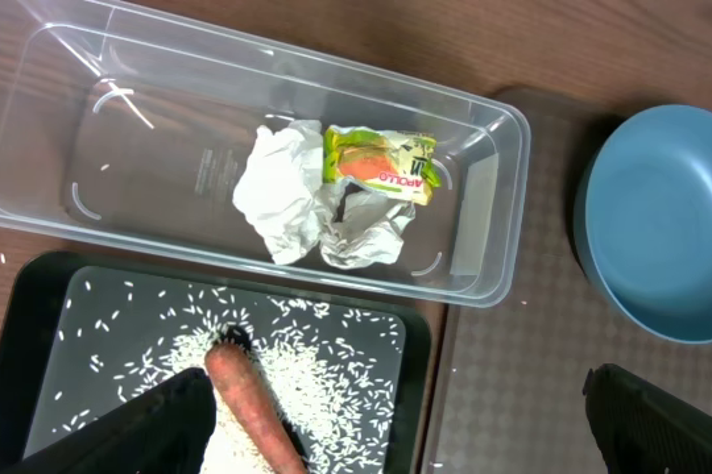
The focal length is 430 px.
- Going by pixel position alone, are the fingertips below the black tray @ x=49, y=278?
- Yes.
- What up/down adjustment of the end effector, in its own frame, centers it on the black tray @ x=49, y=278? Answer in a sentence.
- The TCP, moving up or down in the end effector's frame to center on the black tray @ x=49, y=278, needs to go 81 millimetres down.
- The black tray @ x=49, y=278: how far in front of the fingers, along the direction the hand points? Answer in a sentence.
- In the pointing direction, the distance still to close between the jaws and the black tray @ x=49, y=278 is 177 millimetres.
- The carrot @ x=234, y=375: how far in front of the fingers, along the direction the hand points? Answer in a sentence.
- In the pointing direction, the distance still to close between the jaws and the carrot @ x=234, y=375 is 150 millimetres.
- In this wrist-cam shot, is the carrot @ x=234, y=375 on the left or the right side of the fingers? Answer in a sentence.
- Relative to the gripper, the carrot @ x=234, y=375 is on the left.
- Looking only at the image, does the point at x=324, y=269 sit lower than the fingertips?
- No.
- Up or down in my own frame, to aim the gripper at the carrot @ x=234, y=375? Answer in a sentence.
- In the gripper frame, pointing straight at the carrot @ x=234, y=375 requires the gripper to move down.
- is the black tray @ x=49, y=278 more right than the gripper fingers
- no
